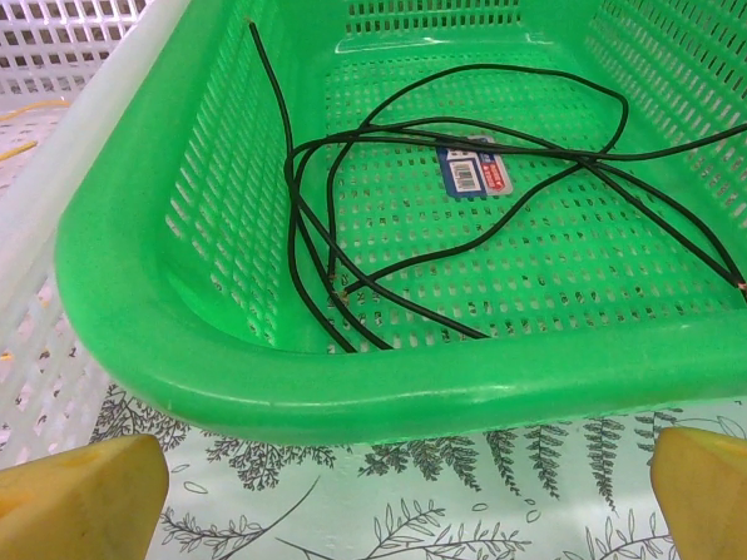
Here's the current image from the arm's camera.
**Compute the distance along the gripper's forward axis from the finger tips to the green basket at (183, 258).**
To be level with the green basket at (183, 258), the gripper must still advance 0.049 m.

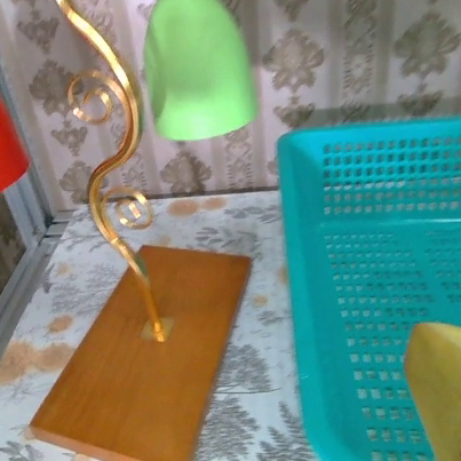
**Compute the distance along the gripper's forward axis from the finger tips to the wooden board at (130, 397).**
To be level with the wooden board at (130, 397), the gripper must still advance 0.159 m.

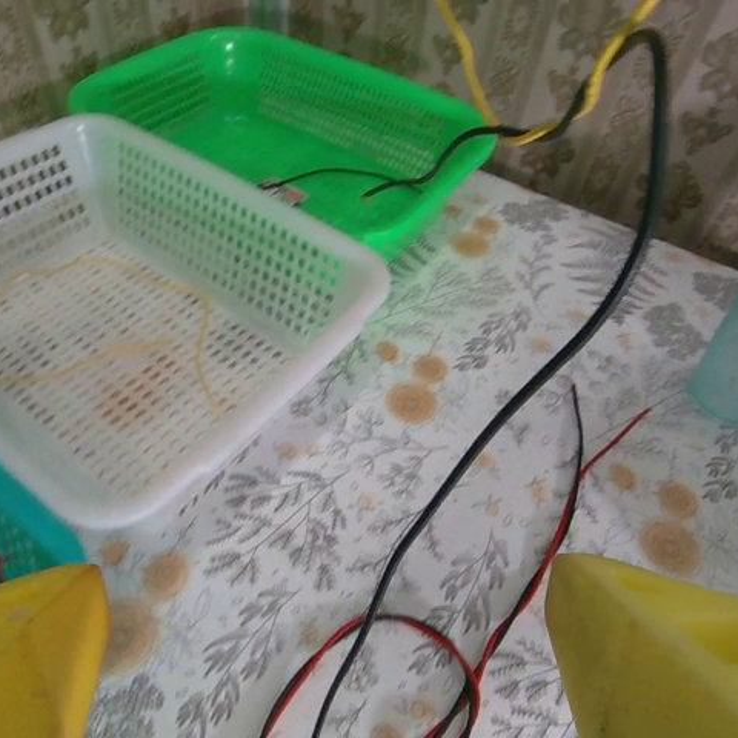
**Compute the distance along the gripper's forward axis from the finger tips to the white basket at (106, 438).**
To be level with the white basket at (106, 438), the gripper must still advance 0.298 m.

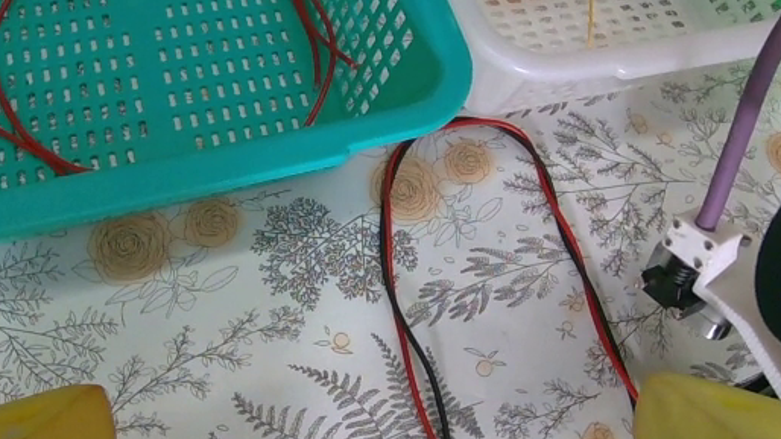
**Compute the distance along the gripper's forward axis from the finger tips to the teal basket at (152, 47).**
To be level with the teal basket at (152, 47), the gripper must still advance 0.273 m.

